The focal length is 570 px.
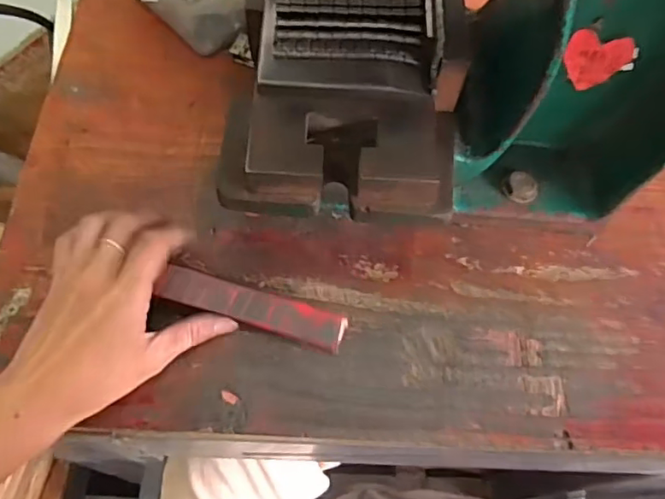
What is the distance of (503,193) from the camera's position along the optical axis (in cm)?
39.5

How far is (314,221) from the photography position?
401 millimetres

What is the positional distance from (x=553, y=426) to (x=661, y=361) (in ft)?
0.288

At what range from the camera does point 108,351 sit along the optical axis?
12.15 inches

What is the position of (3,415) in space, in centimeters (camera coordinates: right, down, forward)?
(-16.8, 8.5, 29.3)

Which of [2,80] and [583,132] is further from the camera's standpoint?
[2,80]

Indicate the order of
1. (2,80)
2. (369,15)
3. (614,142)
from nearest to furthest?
(369,15)
(614,142)
(2,80)

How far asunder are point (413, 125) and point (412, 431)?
18.1cm

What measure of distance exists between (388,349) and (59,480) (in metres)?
0.372

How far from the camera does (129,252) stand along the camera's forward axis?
0.322 m

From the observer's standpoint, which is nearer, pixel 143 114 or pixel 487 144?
pixel 487 144

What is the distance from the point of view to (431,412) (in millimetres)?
348

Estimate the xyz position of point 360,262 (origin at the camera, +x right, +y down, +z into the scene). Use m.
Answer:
(0.019, 0.009, 0.391)

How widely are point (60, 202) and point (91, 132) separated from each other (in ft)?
0.206

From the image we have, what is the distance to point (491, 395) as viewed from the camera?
35.4cm

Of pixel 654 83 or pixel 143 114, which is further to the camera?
pixel 143 114

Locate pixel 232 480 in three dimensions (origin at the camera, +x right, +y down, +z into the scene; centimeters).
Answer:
(-8.0, 18.6, 46.1)

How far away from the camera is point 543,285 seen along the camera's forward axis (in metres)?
0.391

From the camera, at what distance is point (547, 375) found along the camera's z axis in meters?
0.362

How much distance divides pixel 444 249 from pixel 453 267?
0.014 m

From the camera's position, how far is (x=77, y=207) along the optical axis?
401mm

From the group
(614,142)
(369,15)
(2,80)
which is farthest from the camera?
(2,80)

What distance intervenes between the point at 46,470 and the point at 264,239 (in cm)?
32.5
